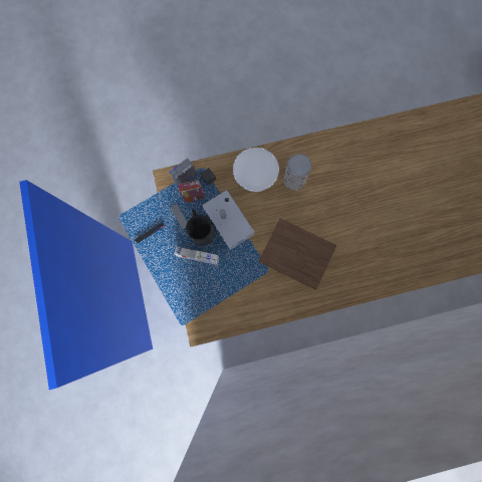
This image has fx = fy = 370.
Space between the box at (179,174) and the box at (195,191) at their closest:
25 mm
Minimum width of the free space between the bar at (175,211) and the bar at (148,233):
41 mm
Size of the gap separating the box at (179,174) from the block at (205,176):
13 mm
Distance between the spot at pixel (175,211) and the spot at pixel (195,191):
109 mm
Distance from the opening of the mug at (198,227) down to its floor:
86 mm
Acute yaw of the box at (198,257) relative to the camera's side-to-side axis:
12 deg
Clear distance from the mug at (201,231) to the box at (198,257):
24 mm
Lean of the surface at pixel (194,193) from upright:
1 deg
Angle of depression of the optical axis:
79 deg
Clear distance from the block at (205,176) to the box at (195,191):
21 mm
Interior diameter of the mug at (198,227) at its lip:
63 mm
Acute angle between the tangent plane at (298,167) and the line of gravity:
90 deg
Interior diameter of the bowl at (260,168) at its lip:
133 mm
